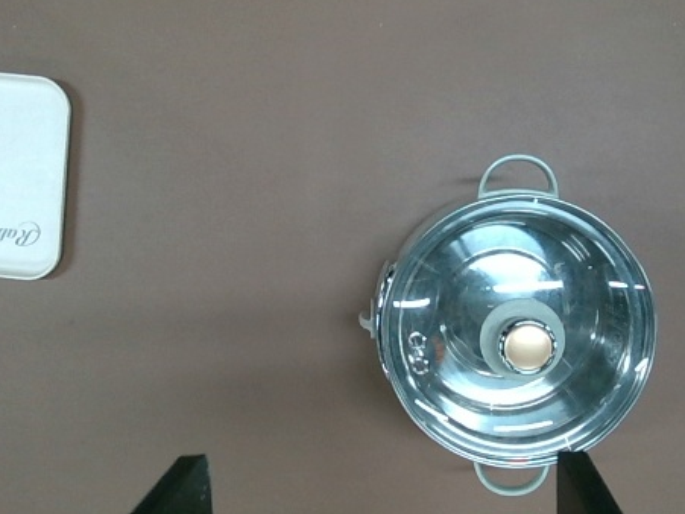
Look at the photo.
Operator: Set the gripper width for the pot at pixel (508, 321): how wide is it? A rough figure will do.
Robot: 24 centimeters
